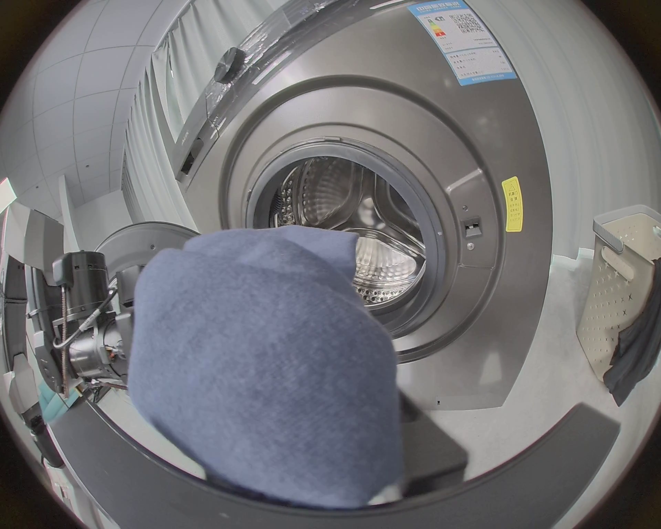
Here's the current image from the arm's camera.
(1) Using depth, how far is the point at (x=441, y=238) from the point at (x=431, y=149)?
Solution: around 9.4 cm
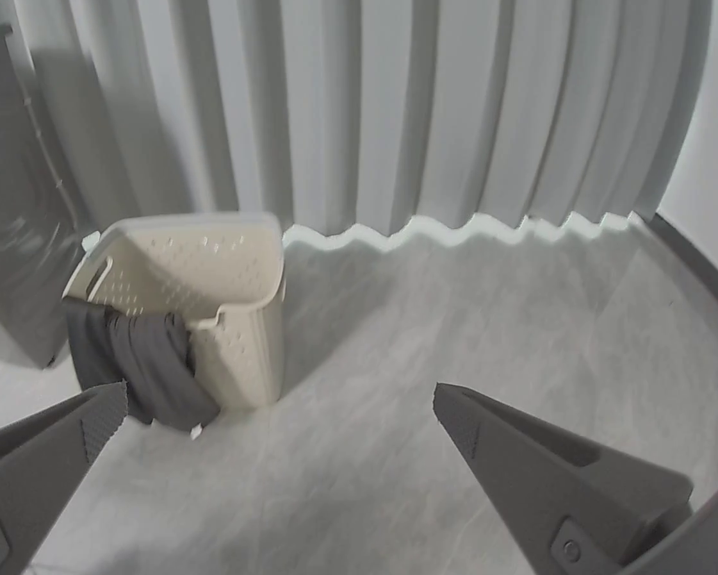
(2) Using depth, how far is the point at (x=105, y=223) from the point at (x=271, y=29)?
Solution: around 85.6 cm
